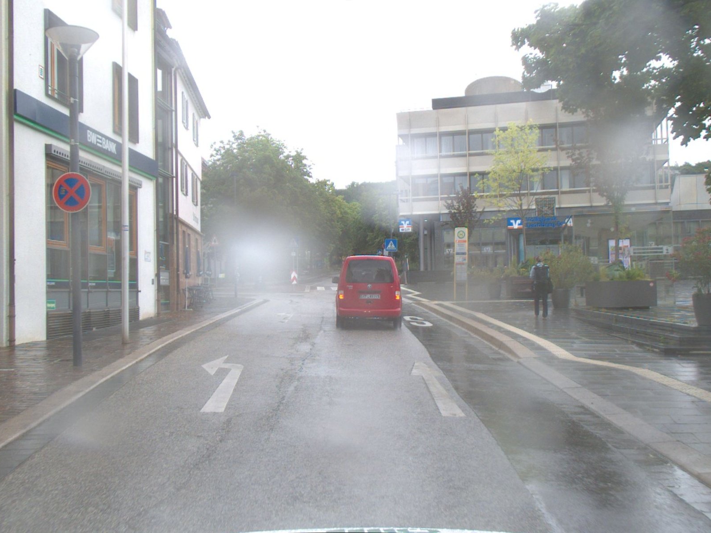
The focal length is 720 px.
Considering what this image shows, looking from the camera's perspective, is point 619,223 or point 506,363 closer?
point 506,363

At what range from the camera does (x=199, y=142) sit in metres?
33.2

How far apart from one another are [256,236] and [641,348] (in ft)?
124

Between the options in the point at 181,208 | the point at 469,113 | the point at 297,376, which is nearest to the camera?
the point at 297,376

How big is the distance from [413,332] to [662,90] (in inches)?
332

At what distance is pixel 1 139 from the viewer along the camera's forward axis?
44.6 ft

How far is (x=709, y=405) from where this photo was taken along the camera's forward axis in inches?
311

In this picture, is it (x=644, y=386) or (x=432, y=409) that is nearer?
(x=432, y=409)

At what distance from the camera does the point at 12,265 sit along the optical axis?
44.8 feet

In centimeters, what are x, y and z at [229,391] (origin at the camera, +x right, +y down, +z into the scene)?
(-155, 146, 882)

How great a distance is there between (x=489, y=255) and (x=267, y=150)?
814 inches

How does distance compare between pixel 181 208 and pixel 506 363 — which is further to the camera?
pixel 181 208

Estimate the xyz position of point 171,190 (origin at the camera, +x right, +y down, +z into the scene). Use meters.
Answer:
(-6.51, -2.56, 25.26)

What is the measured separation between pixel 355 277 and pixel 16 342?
7897 mm

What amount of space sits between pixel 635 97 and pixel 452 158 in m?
52.6

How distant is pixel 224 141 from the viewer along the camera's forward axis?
60687 millimetres

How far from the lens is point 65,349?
12.9 meters

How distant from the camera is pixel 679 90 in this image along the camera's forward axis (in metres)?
8.93

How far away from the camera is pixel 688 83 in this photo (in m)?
8.68

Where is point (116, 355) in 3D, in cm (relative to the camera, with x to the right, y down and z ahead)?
(-401, 143, 1197)

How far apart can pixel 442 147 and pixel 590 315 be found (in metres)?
46.1

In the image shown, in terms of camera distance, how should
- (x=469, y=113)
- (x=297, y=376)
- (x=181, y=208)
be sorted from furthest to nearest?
1. (x=469, y=113)
2. (x=181, y=208)
3. (x=297, y=376)

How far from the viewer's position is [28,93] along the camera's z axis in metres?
14.6
